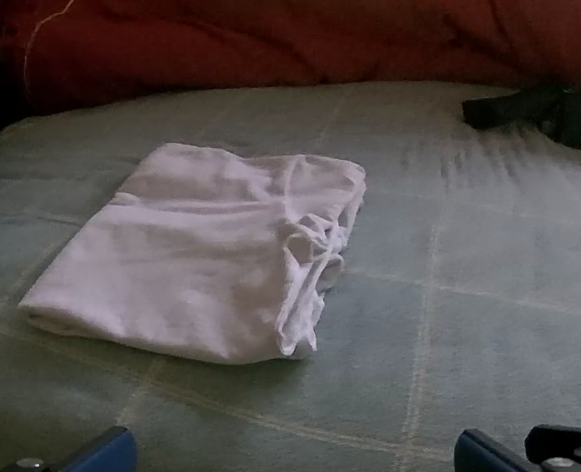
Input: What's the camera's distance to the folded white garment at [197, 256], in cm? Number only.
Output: 36
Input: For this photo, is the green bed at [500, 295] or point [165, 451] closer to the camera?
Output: point [165, 451]
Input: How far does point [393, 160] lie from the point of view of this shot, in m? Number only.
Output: 0.58
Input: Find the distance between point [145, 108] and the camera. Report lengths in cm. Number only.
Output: 76
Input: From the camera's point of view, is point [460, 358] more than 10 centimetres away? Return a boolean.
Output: true
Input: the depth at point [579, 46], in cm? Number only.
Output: 78
